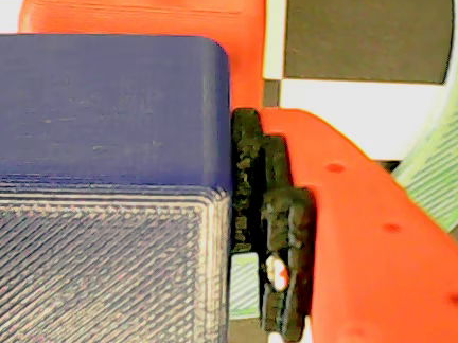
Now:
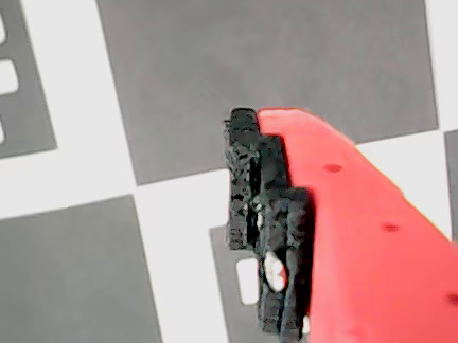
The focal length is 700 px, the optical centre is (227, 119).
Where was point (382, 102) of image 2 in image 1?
out of view
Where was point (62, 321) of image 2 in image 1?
out of view
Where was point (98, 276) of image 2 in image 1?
out of view
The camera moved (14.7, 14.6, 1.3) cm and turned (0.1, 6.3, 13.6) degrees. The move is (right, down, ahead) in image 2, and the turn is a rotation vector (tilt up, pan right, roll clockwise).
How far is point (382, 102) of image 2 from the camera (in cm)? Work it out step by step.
In image 1: out of view, so can't triangulate
Depth ≈ 17.3 cm
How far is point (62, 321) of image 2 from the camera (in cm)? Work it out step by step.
In image 1: out of view, so can't triangulate
Depth ≈ 18.5 cm
